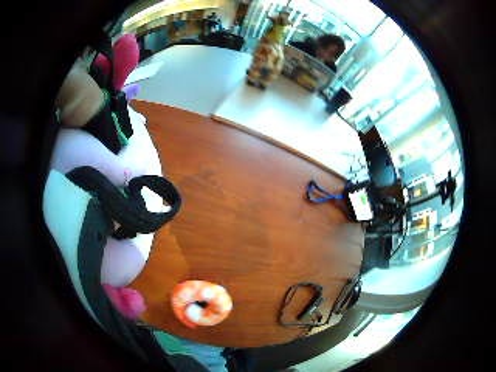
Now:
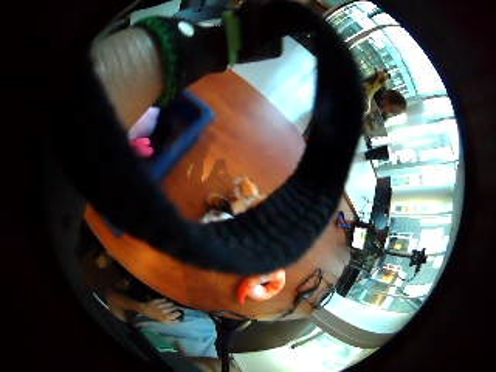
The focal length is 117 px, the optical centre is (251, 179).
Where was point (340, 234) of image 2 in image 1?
[328, 212]
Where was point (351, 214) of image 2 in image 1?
[333, 180]
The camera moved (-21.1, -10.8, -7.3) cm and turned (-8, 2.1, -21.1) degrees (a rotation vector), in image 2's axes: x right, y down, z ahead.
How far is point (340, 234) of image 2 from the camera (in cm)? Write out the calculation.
Match in image 1: (328, 212)
Lens distortion: too large to triangulate
Depth by eye ≈ 39.9 cm
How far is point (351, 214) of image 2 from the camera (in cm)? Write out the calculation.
Match in image 1: (333, 180)
Lens distortion: too large to triangulate
Depth by eye ≈ 43.6 cm
